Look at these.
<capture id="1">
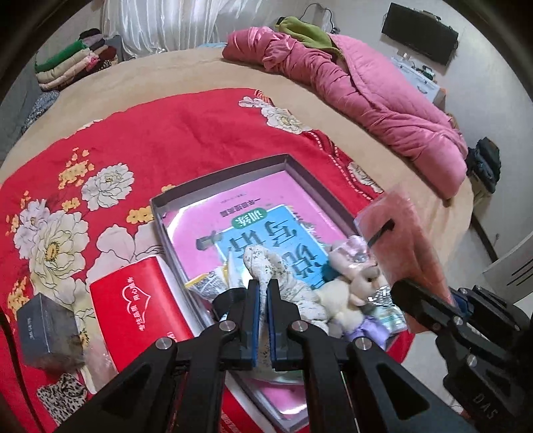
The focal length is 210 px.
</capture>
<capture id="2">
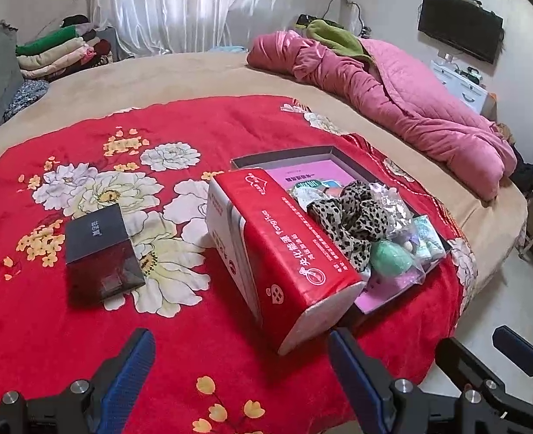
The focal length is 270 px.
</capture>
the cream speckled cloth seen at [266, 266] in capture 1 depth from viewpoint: 12.6 centimetres
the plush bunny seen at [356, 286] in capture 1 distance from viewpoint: 18.6 centimetres
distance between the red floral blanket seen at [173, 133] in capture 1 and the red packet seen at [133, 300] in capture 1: 35.4 centimetres
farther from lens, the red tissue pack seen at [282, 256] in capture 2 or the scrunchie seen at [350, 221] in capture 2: the scrunchie
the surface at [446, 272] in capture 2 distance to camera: 34.9 centimetres
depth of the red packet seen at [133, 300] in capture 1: 11.8 centimetres
